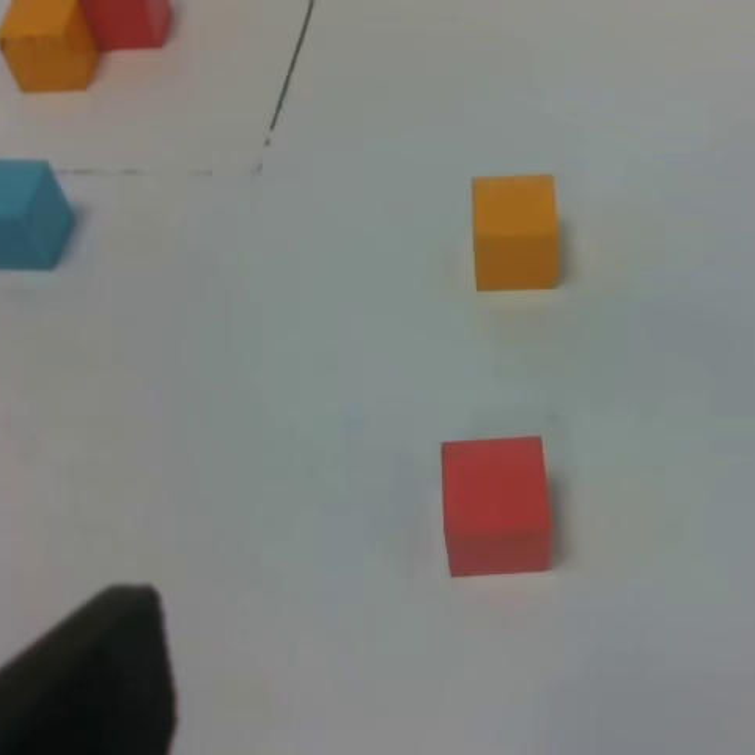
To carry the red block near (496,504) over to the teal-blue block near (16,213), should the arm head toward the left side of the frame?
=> Yes
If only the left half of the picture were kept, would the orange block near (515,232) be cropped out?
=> Yes
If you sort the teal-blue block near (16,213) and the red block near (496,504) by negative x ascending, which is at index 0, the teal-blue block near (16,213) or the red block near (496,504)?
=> The red block
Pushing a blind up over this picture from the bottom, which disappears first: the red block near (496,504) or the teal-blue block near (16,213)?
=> The red block
